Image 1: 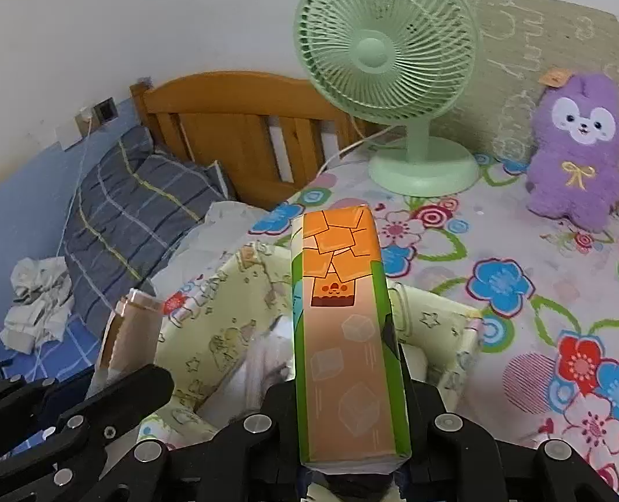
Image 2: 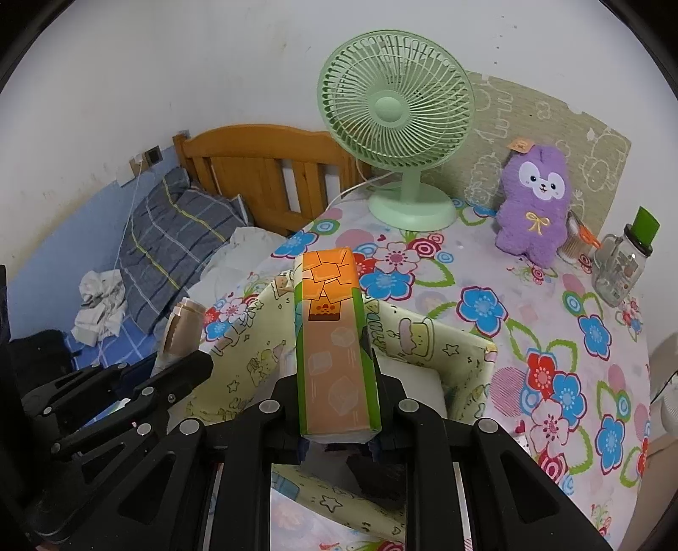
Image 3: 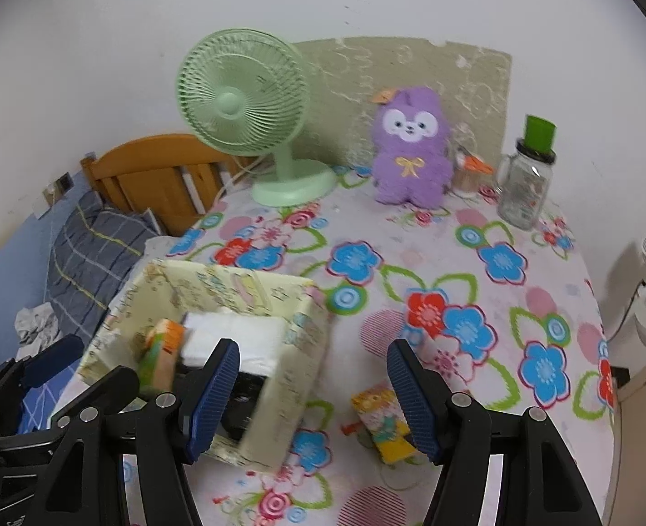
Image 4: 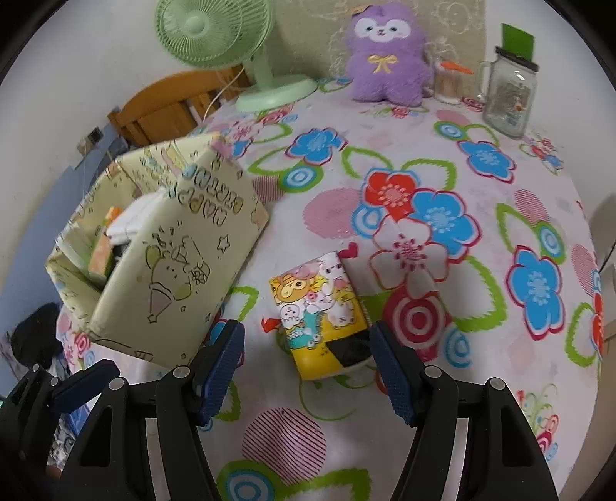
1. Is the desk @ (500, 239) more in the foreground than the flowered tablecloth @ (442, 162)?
yep
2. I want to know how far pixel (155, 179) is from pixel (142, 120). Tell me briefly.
0.952 m or so.
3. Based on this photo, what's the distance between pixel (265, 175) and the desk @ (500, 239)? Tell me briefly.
Best guess: 0.251 m.
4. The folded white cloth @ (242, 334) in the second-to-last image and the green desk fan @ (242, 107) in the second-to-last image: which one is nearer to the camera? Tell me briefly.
It looks like the folded white cloth is nearer.
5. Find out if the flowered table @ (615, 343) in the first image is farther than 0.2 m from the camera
yep
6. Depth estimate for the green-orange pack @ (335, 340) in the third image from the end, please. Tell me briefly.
Depth: 0.083 m.
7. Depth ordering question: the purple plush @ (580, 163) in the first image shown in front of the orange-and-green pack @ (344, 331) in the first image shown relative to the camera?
nope
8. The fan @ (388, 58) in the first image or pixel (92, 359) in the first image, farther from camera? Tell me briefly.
Pixel (92, 359) in the first image, I'd say.
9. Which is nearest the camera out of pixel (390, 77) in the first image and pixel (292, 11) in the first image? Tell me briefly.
Pixel (390, 77) in the first image is in front.
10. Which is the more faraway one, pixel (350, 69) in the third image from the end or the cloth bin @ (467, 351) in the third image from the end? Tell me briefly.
That's pixel (350, 69) in the third image from the end.
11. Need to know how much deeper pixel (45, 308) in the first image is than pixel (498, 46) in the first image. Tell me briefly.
Pixel (45, 308) in the first image sits 0.455 m further back.
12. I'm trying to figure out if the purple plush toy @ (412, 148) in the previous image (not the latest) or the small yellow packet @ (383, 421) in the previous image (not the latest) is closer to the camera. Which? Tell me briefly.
The small yellow packet is nearer.
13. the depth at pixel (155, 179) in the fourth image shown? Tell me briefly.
About 0.201 m.
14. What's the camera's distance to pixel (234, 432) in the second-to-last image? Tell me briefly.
Its depth is about 0.192 m.
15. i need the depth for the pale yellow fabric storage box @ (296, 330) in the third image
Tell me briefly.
Estimated at 0.195 m.
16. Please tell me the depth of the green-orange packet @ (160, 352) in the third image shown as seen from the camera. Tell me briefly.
Around 0.217 m.
